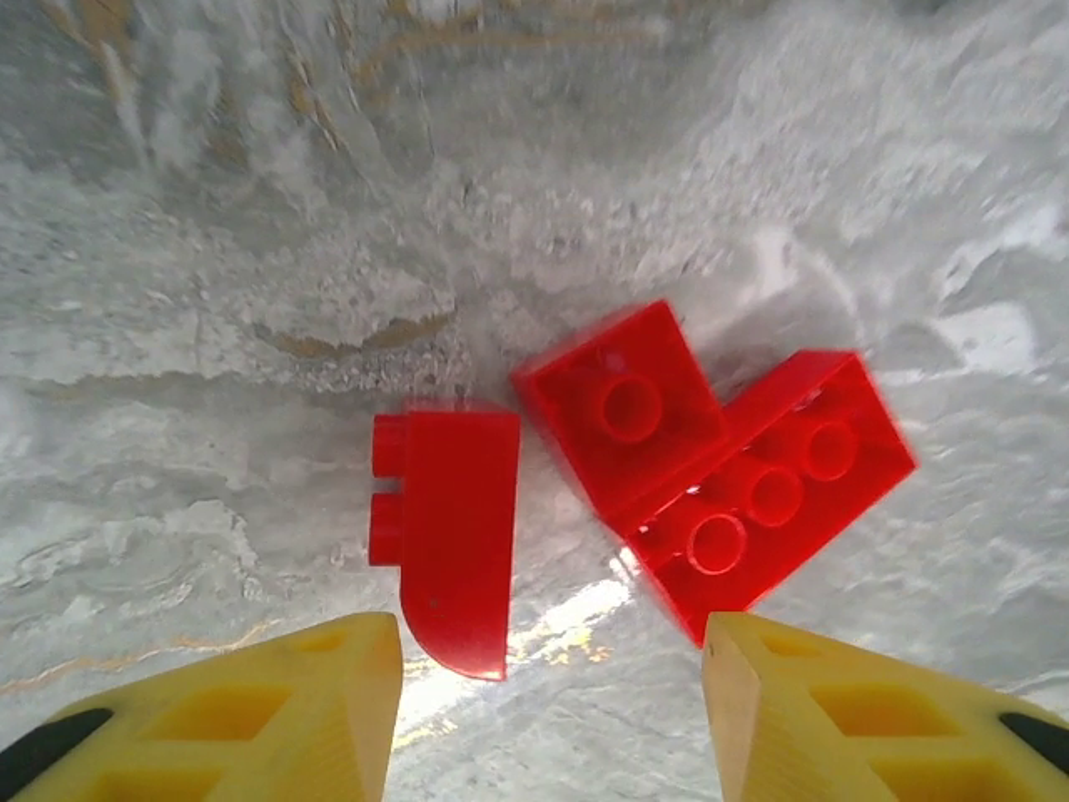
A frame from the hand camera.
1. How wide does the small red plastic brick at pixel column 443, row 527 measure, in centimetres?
2.4
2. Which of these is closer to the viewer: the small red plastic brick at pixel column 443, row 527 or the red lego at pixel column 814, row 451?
small red plastic brick
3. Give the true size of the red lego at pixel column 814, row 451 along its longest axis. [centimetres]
6.1
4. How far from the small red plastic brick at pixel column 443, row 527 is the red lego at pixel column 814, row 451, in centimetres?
8.1
